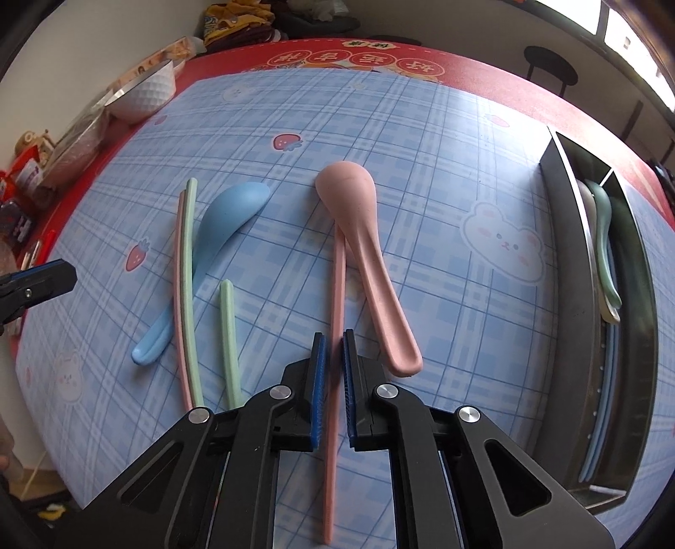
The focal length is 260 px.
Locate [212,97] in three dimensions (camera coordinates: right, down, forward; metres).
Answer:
(-0.172, -0.259, 0.274)

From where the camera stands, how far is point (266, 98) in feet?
0.801

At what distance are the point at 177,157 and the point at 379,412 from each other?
11.16 inches

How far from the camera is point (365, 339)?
0.419ft

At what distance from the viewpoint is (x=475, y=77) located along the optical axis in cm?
25.3

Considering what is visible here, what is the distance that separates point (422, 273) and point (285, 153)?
14.3 cm

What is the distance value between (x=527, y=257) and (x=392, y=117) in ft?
0.552

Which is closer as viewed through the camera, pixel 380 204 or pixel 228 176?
pixel 380 204

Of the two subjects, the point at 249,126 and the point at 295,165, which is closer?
the point at 295,165

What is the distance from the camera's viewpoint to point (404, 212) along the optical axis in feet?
0.515

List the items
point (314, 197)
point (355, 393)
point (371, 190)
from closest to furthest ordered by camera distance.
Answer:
point (355, 393) < point (371, 190) < point (314, 197)

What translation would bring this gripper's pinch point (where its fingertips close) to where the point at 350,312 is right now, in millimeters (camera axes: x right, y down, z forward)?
(8, -20, 5)

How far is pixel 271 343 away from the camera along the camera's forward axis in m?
0.131

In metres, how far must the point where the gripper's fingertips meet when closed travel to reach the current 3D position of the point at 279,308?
0.038

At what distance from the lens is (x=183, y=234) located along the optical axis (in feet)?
0.483

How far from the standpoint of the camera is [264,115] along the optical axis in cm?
22.5

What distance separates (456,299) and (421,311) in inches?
0.86

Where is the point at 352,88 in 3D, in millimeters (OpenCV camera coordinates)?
(22, -215, 235)

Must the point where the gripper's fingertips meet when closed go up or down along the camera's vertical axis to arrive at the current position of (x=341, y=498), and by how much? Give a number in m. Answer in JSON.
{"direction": "down", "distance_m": 0.071}

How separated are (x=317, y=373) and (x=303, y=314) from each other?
48 millimetres

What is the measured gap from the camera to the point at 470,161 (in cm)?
17.3

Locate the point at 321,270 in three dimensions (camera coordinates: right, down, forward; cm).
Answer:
(-0.7, -0.5, 14.6)

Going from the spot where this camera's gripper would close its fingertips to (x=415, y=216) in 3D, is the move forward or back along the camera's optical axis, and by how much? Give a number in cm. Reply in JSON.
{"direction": "forward", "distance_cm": 2.6}

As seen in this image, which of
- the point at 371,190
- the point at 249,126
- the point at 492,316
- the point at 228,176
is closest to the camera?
the point at 492,316

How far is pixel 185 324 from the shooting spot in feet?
0.417

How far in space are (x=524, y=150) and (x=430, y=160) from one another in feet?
0.382

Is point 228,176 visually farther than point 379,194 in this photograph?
Yes
